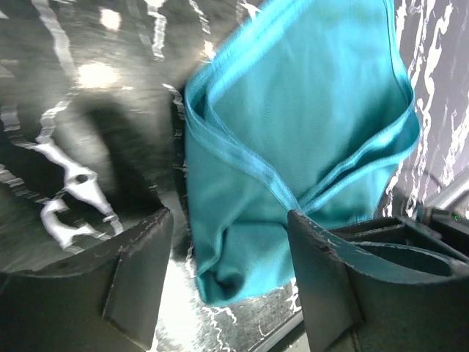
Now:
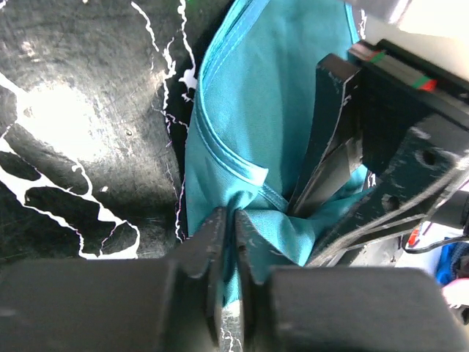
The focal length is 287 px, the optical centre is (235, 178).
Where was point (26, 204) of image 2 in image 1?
[70, 247]
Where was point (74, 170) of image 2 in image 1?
[108, 219]
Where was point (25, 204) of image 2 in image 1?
[69, 247]
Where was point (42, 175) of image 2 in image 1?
[83, 225]
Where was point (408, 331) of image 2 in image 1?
on the gripper
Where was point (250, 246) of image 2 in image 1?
on the gripper
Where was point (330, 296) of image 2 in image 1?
on the gripper
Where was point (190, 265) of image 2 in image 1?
on the gripper
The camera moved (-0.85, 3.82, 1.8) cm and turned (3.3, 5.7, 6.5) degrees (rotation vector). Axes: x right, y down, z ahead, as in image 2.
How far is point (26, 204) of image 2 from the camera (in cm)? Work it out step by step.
Match in image 1: (70, 247)
Lens distortion: small
Corrected for the turn = (70, 247) rotated by (-3.3, -5.7, -6.5) degrees = (37, 292)
Parallax in y = 292 - 204 = 88 px
Pixels from centre = 292 - 178 = 114 px
Depth = (focal length * move down - pixels from centre * move ahead) / parallax = (287 * 3.82 - 114 * 1.8) / 88 = (1096.34 - 205.2) / 88 = 891.14 / 88 = 10.1 cm
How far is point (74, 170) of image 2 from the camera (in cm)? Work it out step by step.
Match in image 1: (108, 219)
Lens distortion: small
Corrected for the turn = (108, 219) rotated by (-3.3, -5.7, -6.5) degrees = (77, 255)
Parallax in y = 255 - 170 = 85 px
Pixels from centre = 255 - 178 = 77 px
Depth = (focal length * move down - pixels from centre * move ahead) / parallax = (287 * 3.82 - 77 * 1.8) / 85 = (1096.34 - 138.6) / 85 = 957.74 / 85 = 11.3 cm
